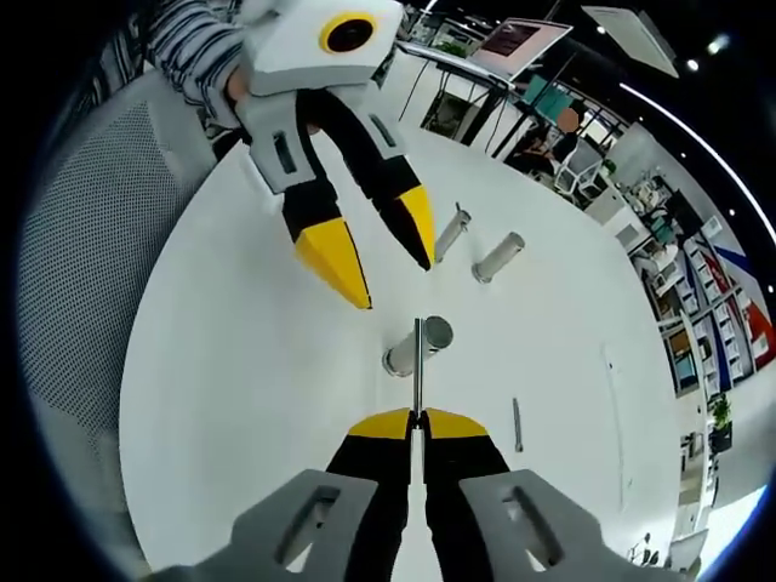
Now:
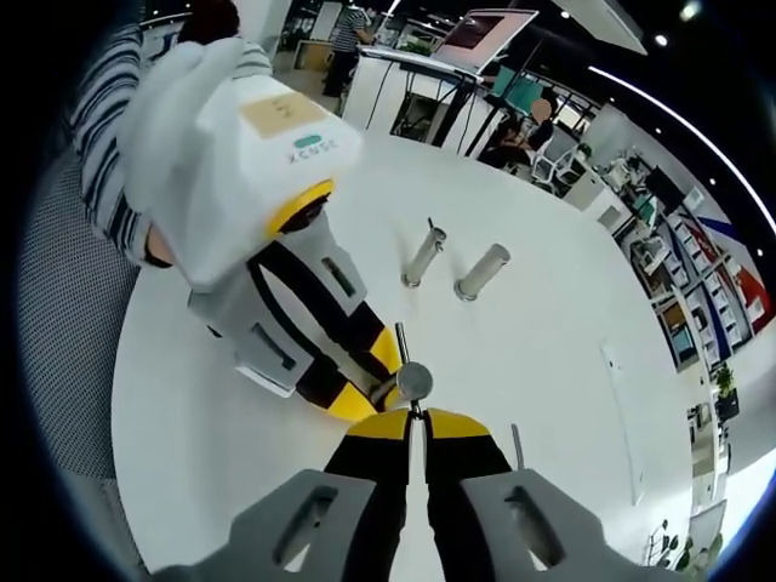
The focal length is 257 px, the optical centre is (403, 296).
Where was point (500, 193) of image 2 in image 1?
[522, 192]
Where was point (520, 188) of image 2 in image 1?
[541, 192]
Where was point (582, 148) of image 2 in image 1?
[606, 164]
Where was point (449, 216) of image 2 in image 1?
[475, 204]
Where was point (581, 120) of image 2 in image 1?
[608, 136]
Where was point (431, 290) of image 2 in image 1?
[451, 268]
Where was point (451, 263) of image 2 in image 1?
[471, 247]
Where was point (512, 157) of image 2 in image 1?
[536, 164]
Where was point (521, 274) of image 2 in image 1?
[534, 268]
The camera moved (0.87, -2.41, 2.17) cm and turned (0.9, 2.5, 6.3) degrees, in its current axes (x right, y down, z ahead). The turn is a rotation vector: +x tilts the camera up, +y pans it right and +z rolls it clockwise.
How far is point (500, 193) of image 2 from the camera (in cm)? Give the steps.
Same point in image 1: (522, 192)
Lens distortion: too large to triangulate
Depth by eye ≈ 43.8 cm
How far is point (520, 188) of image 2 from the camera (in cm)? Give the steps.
Same point in image 1: (541, 192)
Lens distortion: too large to triangulate
Depth by eye ≈ 50.8 cm
